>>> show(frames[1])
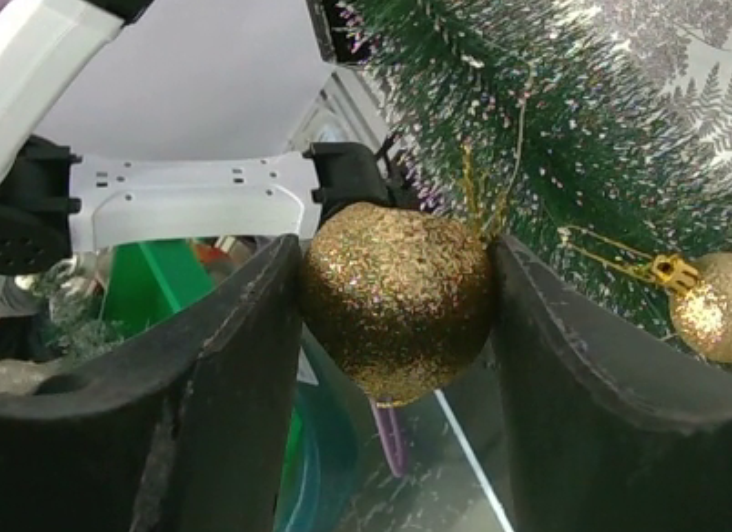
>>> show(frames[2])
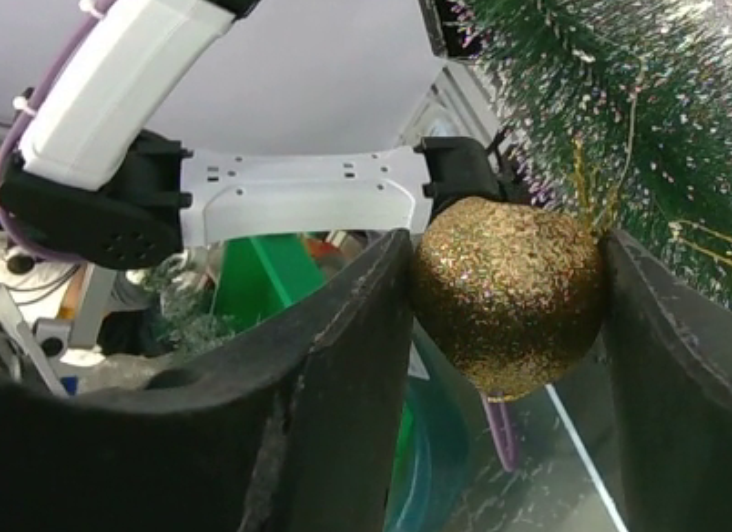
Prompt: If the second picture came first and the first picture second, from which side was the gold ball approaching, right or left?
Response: Right

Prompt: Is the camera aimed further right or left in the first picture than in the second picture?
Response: Right

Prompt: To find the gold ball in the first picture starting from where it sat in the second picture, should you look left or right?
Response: Left

